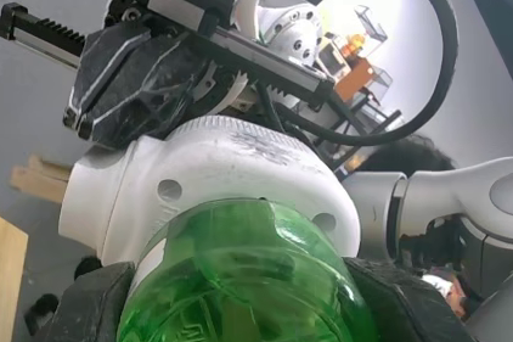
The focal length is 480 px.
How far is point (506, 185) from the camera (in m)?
0.269
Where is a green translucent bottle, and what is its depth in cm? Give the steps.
Position in the image: (247, 336)
Endpoints: (118, 331), (376, 331)
Size in the image = 376 − 118 = 258 px
Real size ≈ 4.1 cm
Distance from the camera = focal length × real size ÷ size in the image = 480 × 4.1 ÷ 258 = 7.6 cm
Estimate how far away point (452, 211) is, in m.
0.289
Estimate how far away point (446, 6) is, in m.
0.159
